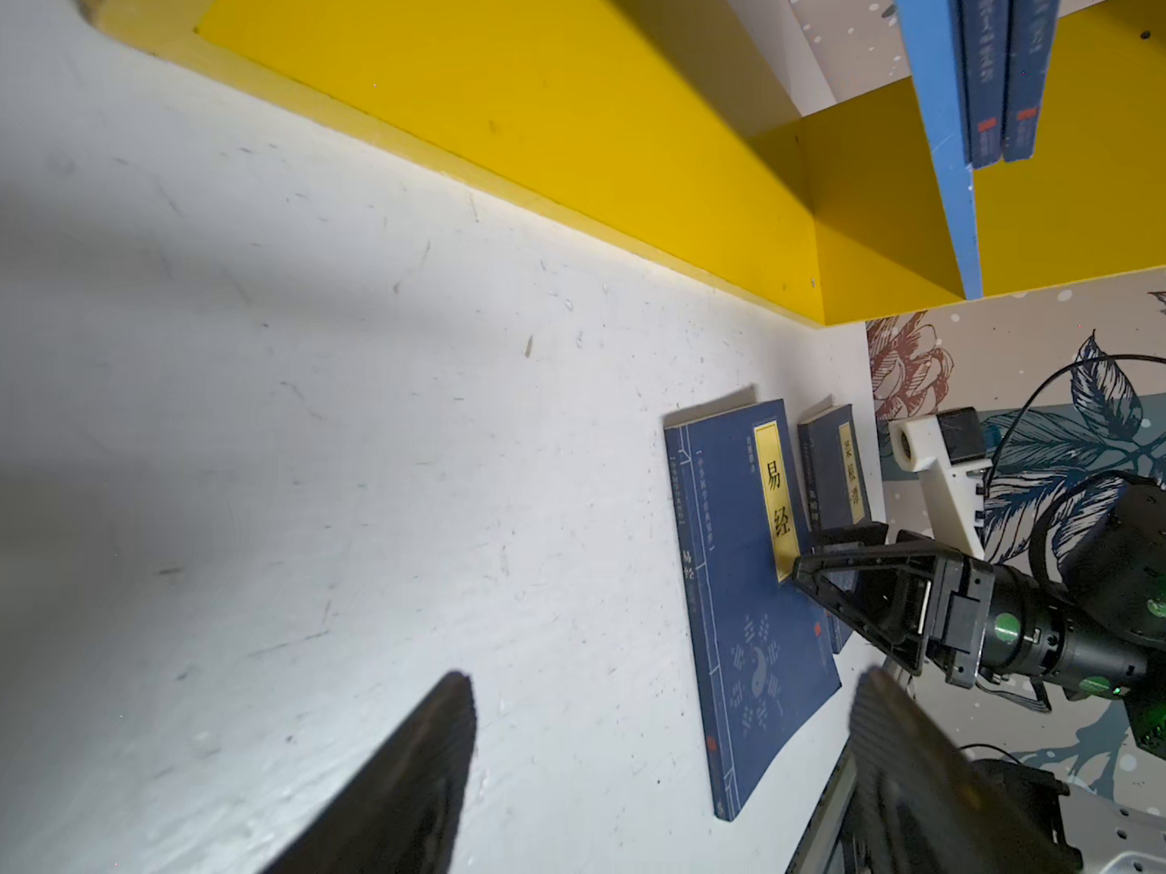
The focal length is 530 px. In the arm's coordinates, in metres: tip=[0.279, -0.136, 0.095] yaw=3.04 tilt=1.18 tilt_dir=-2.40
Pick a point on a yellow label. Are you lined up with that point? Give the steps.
Yellow label: pixel (767, 434)
Where the gripper would land, going straight down: (378, 658)
Offset right in the picture ~ 0.235 m
Offset up in the picture ~ 0.094 m
Picture right, in the arm's axes = (cos(yaw), sin(yaw)) = (cos(3.04), sin(3.04)) = (-0.995, 0.101)
Picture up, in the arm's axes = (-sin(yaw), cos(yaw)) = (-0.101, -0.995)
Move = offset right * picture right + offset up * picture up = 0.235 * (-0.995, 0.101) + 0.094 * (-0.101, -0.995) = (-0.243, -0.070) m
Goal = tip + move = (0.279, -0.136) + (-0.243, -0.070) = (0.036, -0.206) m
Length of the move = sqrt((-0.243)**2 + (-0.070)**2) = 0.253 m
Lined up (within 0.02 m)? 0.253 >= 0.02, so no
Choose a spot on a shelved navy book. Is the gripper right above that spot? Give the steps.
Shelved navy book: pixel (767, 671)
Where the gripper would land, going straight down: (378, 658)
Offset right in the picture ~ 0.234 m
Offset up in the picture ~ -0.035 m
Picture right, in the arm's axes = (cos(yaw), sin(yaw)) = (cos(3.04), sin(3.04)) = (-0.995, 0.101)
Picture up, in the arm's axes = (-sin(yaw), cos(yaw)) = (-0.101, -0.995)
Move = offset right * picture right + offset up * picture up = 0.234 * (-0.995, 0.101) + (-0.035) * (-0.101, -0.995) = (-0.229, 0.058) m
Goal = tip + move = (0.279, -0.136) + (-0.229, 0.058) = (0.050, -0.078) m
Length of the move = sqrt((-0.229)**2 + 0.058**2) = 0.236 m
Lined up (within 0.02 m)? 0.236 >= 0.02, so no
